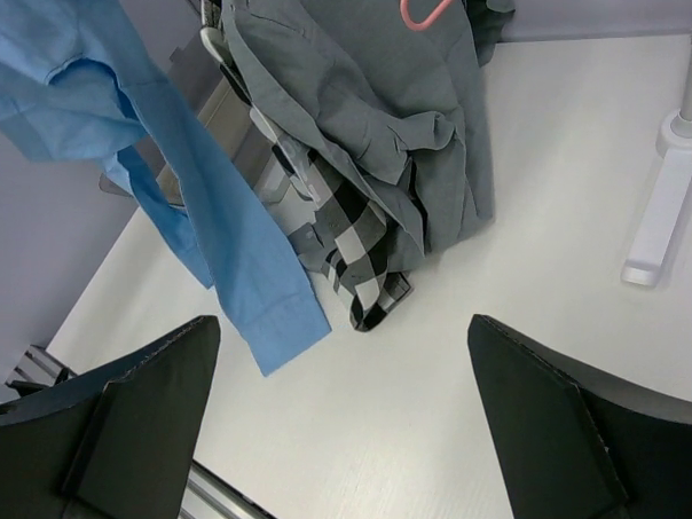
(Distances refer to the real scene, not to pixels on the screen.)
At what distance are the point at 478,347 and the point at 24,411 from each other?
11.6cm

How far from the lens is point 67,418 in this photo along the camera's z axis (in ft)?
0.23

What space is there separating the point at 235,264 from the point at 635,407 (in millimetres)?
579

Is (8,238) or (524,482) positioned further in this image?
(8,238)

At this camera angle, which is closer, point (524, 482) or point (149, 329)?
point (524, 482)

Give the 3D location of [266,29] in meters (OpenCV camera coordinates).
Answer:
(-0.055, -0.159, 0.310)

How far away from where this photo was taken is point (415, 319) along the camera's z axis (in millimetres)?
517

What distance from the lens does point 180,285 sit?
0.71 metres

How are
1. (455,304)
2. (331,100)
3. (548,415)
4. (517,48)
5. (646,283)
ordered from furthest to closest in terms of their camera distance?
(517,48) > (455,304) > (646,283) > (331,100) > (548,415)

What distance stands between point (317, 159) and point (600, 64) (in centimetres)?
42.3

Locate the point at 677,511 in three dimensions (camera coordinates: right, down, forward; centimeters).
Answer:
(4.4, 3.4, 5.9)

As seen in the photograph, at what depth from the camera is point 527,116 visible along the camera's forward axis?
58.3 cm

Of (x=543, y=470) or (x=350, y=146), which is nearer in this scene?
(x=543, y=470)

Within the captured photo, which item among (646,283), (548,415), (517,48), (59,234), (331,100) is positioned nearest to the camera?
(548,415)

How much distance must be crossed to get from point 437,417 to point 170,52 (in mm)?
836

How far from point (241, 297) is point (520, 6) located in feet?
1.86

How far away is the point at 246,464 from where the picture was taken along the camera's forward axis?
0.52m

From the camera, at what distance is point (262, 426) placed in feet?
1.76

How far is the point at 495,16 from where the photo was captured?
0.64m

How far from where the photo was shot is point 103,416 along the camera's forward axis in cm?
8.0

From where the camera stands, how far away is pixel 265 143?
0.77m

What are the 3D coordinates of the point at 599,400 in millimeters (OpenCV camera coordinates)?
(43, 24, 75)

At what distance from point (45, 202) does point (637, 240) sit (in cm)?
87.1
